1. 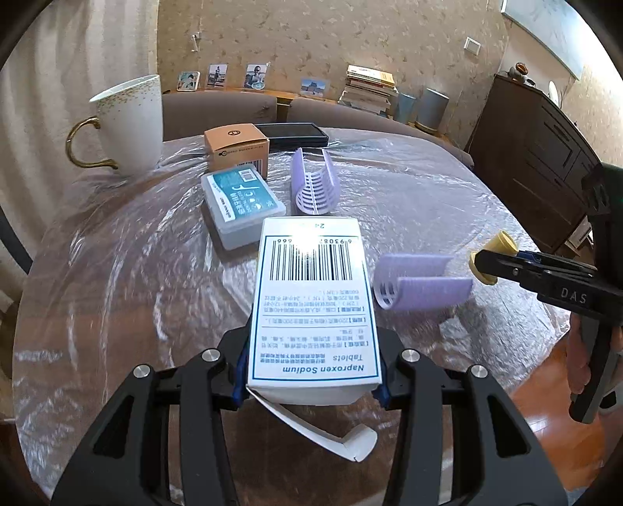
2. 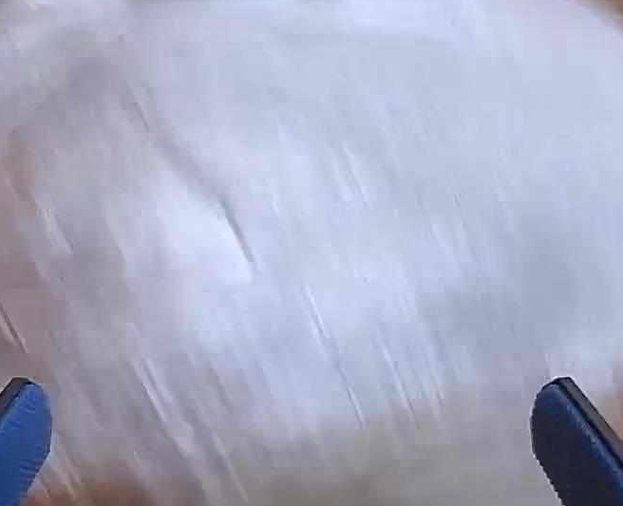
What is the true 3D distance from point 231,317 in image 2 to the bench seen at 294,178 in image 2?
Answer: 8.0 cm
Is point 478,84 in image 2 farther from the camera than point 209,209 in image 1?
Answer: yes
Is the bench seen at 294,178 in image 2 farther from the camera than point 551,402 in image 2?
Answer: yes
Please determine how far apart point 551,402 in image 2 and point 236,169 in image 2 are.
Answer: 18.1 cm
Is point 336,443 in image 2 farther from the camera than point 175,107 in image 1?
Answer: no
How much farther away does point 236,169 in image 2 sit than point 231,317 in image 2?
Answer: 5.1 cm
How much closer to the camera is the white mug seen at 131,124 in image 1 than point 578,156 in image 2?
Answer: 14.1 cm
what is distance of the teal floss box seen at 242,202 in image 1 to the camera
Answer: 17.9 cm
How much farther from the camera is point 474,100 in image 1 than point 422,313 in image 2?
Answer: 66.3 cm
